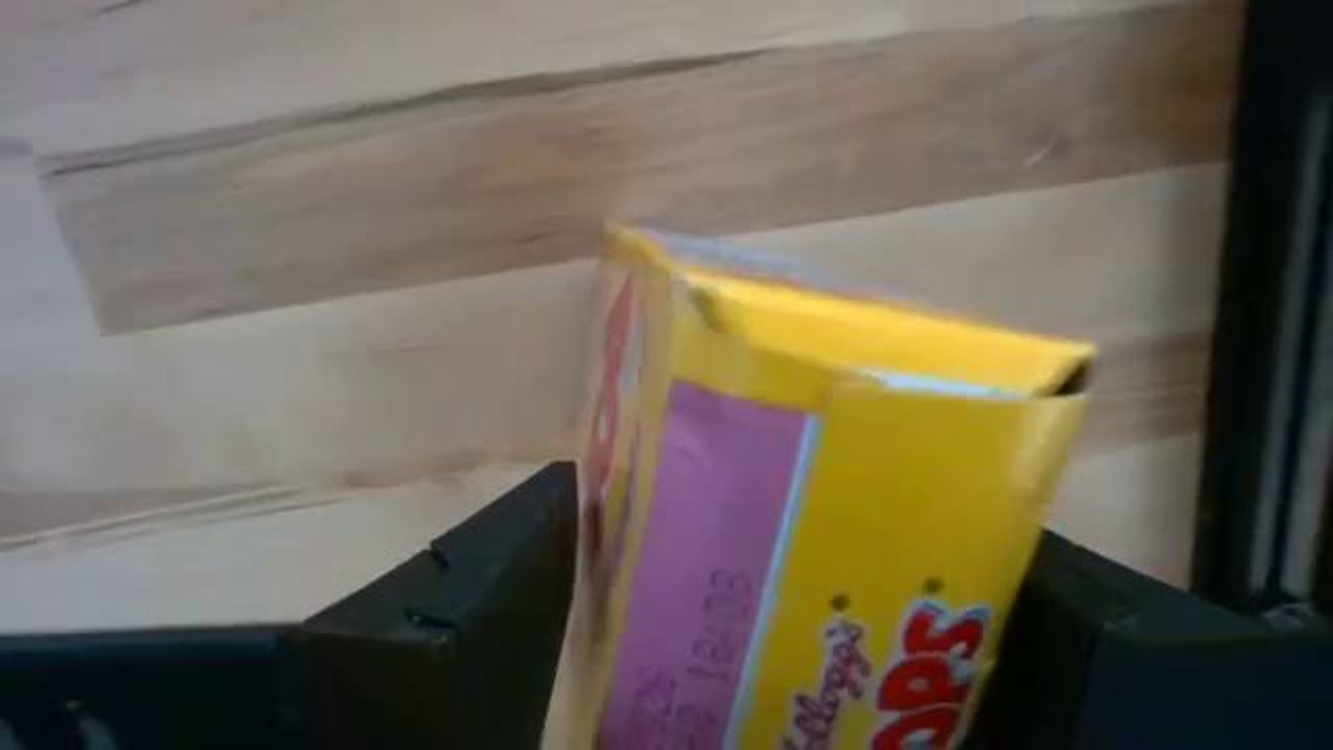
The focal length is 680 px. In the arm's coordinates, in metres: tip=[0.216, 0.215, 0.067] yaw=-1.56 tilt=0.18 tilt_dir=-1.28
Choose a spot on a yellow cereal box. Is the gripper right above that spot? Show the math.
Yellow cereal box: pixel (836, 519)
Where the gripper would land: (745, 491)
Offset right in the image ≈ -0.004 m
Offset up in the image ≈ 0.020 m, ignoring height (the point only appears below the landing spot because of the viewpoint)
Image right, in the arm's axes = (cos(yaw), sin(yaw)) = (cos(-1.56), sin(-1.56)) = (0.011, -1.000)
Image up, in the arm's axes = (-sin(yaw), cos(yaw)) = (1.000, 0.011)
Move = offset right * image right + offset up * image up = -0.004 * (0.011, -1.000) + 0.020 * (1.000, 0.011) = (0.020, 0.004) m
Target = tip + move = (0.216, 0.215) + (0.020, 0.004) = (0.236, 0.219) m
Length of the move = sqrt(0.020^2 + 0.004^2) = 0.02040 m
Lined up (within 0.02 m)? 0.02040 >= 0.02, so no
